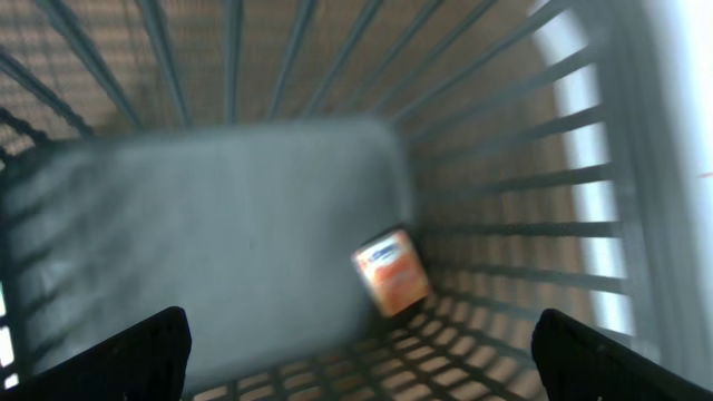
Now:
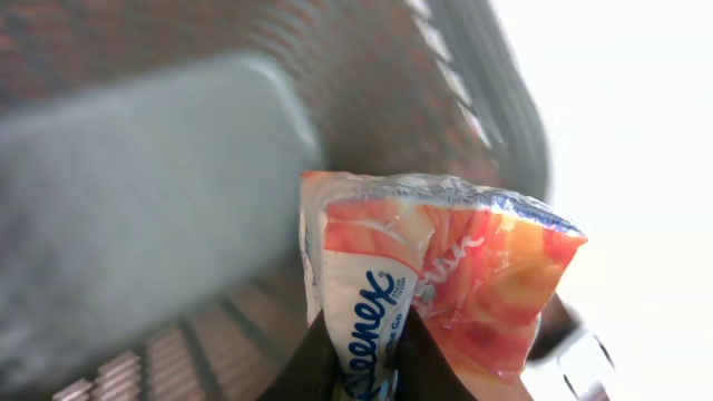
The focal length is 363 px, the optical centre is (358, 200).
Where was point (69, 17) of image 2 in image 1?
[243, 82]
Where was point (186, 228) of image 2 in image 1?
[274, 285]
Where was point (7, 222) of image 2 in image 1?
[126, 238]
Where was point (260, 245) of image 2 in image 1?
[337, 321]
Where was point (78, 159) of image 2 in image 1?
[201, 193]
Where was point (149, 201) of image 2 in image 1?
[250, 249]
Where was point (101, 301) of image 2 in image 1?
hidden
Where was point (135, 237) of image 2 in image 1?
[226, 282]
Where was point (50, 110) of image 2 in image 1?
[192, 141]
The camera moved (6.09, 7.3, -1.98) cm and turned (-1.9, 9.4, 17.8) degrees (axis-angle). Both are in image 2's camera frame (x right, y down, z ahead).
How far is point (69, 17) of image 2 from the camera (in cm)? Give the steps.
Match in image 1: (243, 82)
Lens distortion: small
Without the rotation = (243, 82) rotated by (1.9, -9.4, -17.8) degrees = (136, 113)
Disparity in y = 113 − 17 = 96 px
Pixels from centre = 113 − 200 = -87 px
Depth = (focal length × move down − pixels from centre × move ahead) / disparity = (363 × 7.3 − (-87) × (-1.98)) / 96 = (2649.9 − 172.26) / 96 = 2477.64 / 96 = 25.8 cm
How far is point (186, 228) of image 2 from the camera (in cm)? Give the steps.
Match in image 1: (274, 285)
Lens distortion: small
Without the rotation = (274, 285) rotated by (1.9, -9.4, -17.8) degrees = (240, 308)
Disparity in y = 308 − 228 = 80 px
Pixels from centre = 308 − 200 = 108 px
Depth = (focal length × move down − pixels from centre × move ahead) / disparity = (363 × 7.3 − 108 × (-1.98)) / 80 = (2649.9 − (-213.84)) / 80 = 2863.74 / 80 = 35.8 cm
